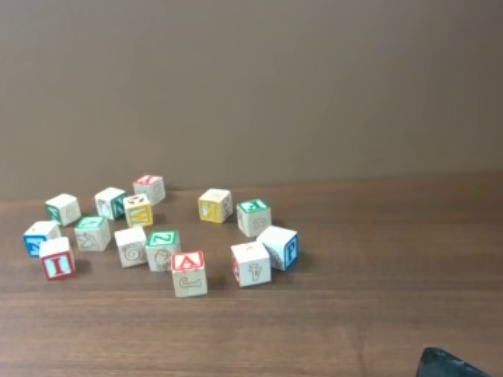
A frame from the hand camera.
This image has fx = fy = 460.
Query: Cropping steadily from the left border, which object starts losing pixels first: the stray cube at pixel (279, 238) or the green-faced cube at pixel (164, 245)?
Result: The green-faced cube
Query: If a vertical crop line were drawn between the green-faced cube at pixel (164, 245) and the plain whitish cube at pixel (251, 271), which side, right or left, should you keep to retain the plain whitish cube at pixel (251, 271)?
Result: Right
